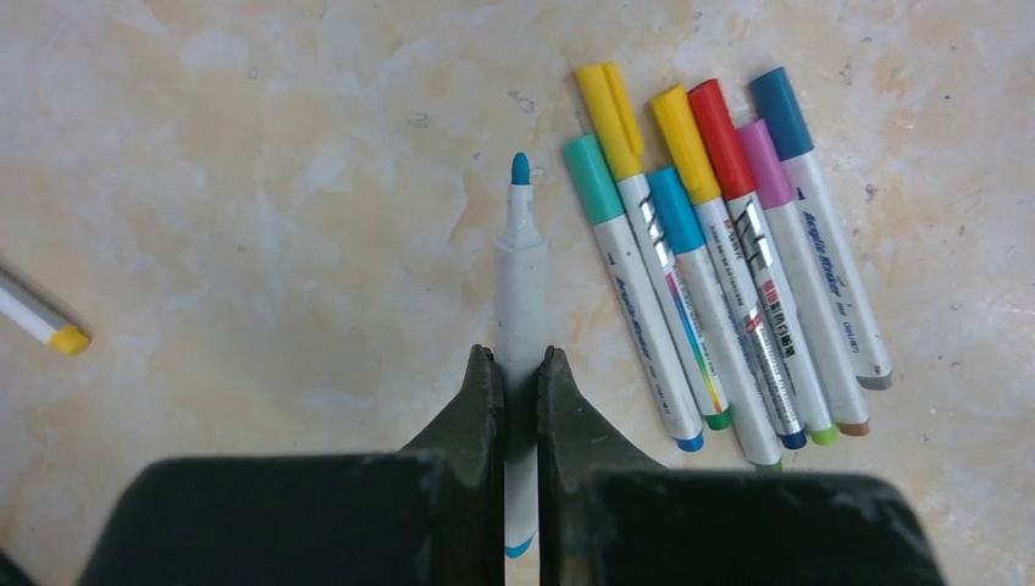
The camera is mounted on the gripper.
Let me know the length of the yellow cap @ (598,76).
3.9cm
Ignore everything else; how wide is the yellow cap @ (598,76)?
1.3cm
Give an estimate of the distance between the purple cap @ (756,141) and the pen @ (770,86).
1.9cm
